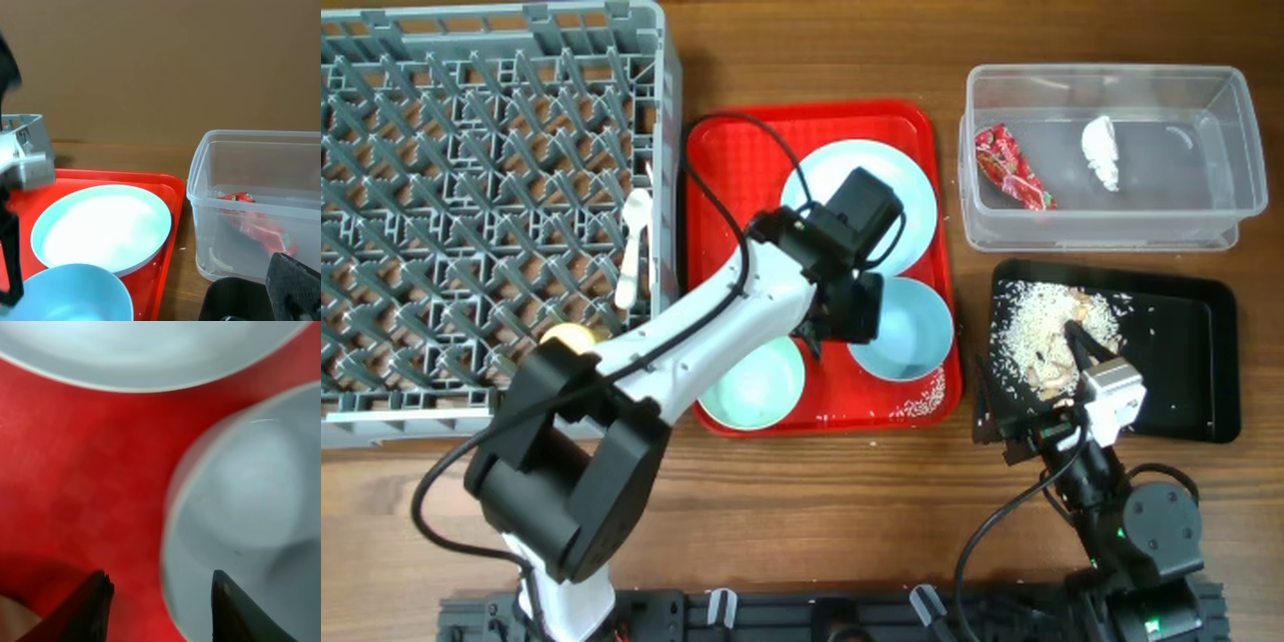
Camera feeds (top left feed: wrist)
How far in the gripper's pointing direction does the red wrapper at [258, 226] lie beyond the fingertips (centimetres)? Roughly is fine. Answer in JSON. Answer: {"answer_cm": 14}
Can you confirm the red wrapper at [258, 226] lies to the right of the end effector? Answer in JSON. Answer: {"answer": true}
